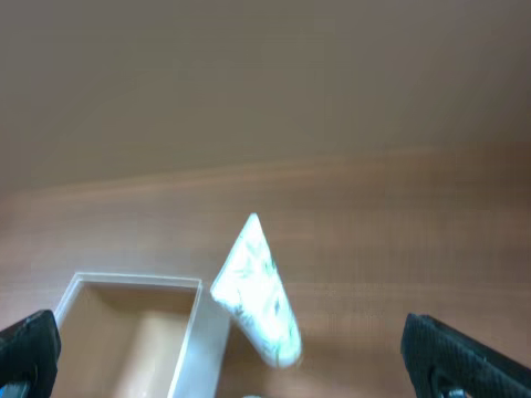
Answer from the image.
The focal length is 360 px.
what is distance of the leaf-printed tube at pixel column 247, row 287 to the camera
29.0 cm
sideways move needed to align with the leaf-printed tube at pixel column 247, row 287?
0.5 cm to the right
